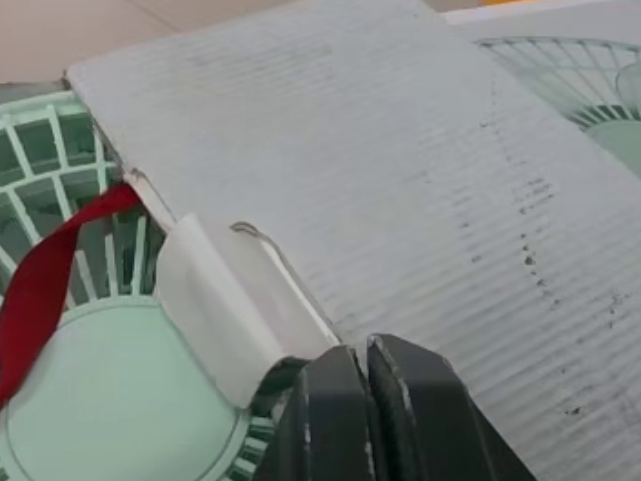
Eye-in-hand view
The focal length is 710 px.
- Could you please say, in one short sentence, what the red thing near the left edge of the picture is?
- It looks like a red ribbon or strap.
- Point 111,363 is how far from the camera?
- ~10.8 cm
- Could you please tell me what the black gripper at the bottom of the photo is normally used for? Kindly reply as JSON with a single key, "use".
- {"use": "grasping and holding objects"}
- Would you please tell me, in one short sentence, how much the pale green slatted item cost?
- I'm sorry, but its price can't be told from the photo.
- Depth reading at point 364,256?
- ~11.7 cm
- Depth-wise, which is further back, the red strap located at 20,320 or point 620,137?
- point 620,137
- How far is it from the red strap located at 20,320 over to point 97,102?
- ~4.6 cm
